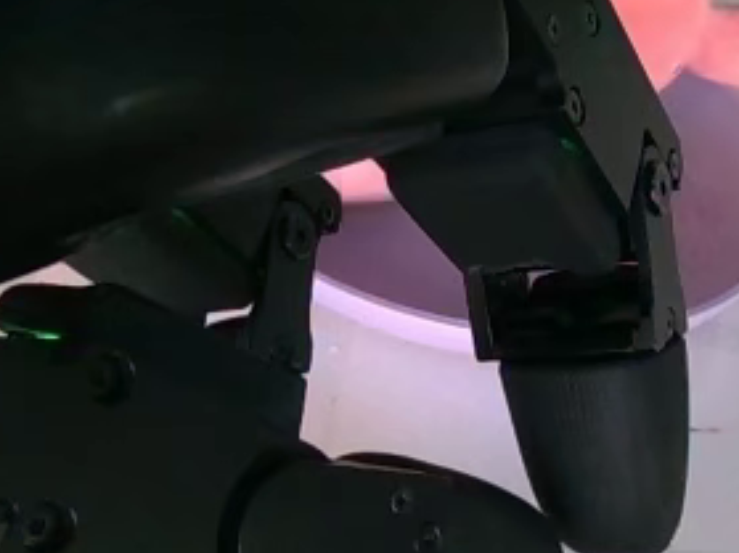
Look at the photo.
How far away does point column 385, row 334 sit from the point where this was shot? A rough figure will do. Answer in a sentence. In this image, the depth of point column 385, row 334 is roughly 295 mm.
How far back is point column 737, row 183 relative to point column 403, row 400, as seen by the camera? A rough figure will do. Answer in a sentence. The depth gap between point column 403, row 400 and the farther point column 737, row 183 is 58 mm.
Quick one: depth of point column 414, row 411? A rough figure will do. Answer in a sentence. Point column 414, row 411 sits 275 mm from the camera.
What's the z-distance of point column 729, row 257 from the camera? A rough figure will do. Answer in a sentence. The z-distance from the camera to point column 729, row 257 is 312 mm.
In three-dimensional space, how far apart are point column 737, row 183 and point column 385, row 334? A rough figure will do. Answer in a sentence. As the crow flies, point column 737, row 183 to point column 385, row 334 is 132 mm.
